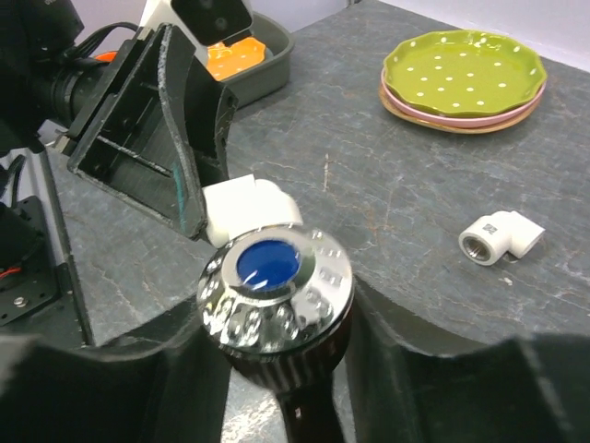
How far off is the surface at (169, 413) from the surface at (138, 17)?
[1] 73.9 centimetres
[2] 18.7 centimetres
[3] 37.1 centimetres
1
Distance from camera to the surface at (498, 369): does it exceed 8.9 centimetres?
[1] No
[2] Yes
1
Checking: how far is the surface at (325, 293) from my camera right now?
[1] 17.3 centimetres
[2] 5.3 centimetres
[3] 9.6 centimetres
3
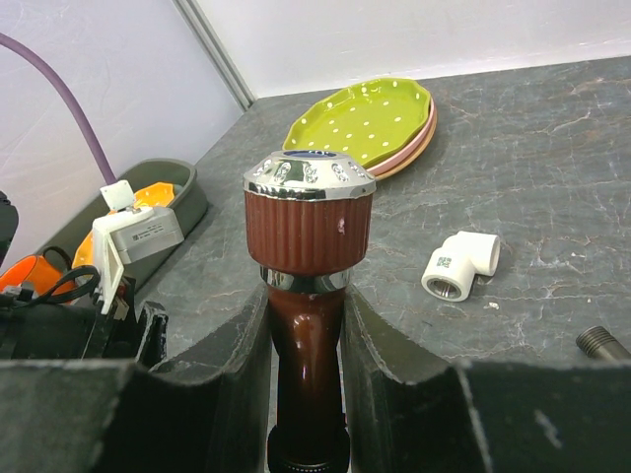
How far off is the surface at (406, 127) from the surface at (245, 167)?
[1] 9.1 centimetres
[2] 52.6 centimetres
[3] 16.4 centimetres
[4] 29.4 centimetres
4
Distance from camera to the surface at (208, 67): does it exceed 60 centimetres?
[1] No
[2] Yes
2
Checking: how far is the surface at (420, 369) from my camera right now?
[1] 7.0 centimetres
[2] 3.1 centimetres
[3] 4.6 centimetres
1
